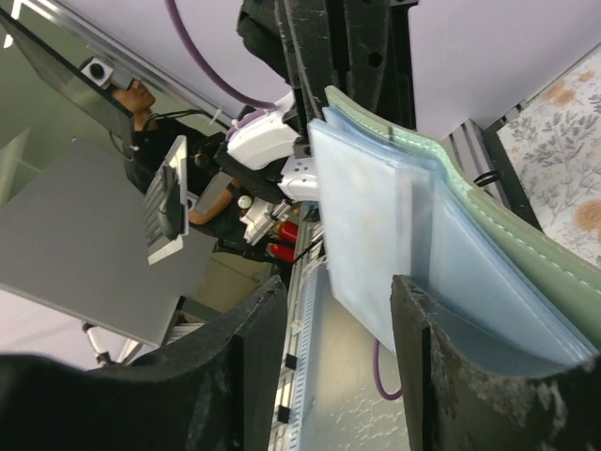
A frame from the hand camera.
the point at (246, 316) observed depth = 4 inches
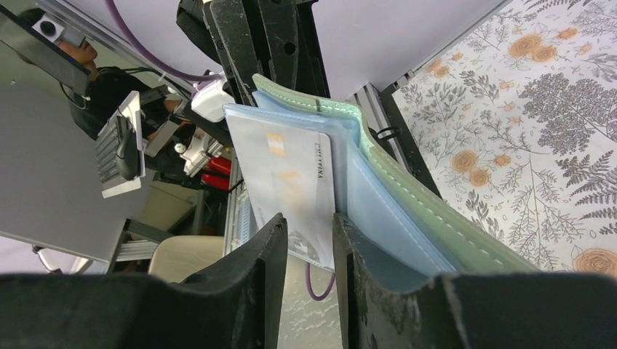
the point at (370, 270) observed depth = 3 inches
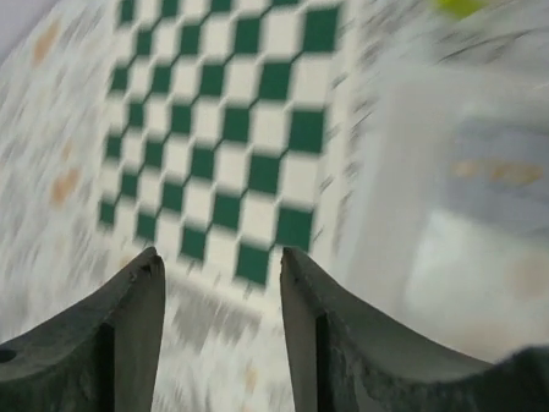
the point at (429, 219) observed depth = 13 inches
